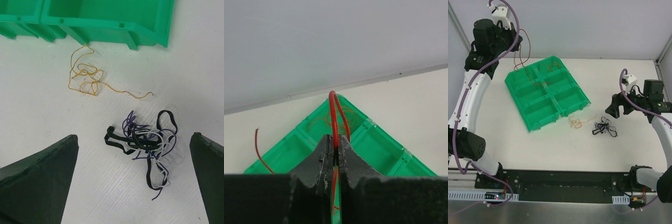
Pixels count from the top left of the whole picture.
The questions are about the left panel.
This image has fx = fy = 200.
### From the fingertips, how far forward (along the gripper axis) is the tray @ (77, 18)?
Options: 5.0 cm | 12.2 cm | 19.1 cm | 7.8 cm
19.1 cm

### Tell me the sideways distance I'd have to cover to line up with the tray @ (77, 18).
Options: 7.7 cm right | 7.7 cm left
7.7 cm left

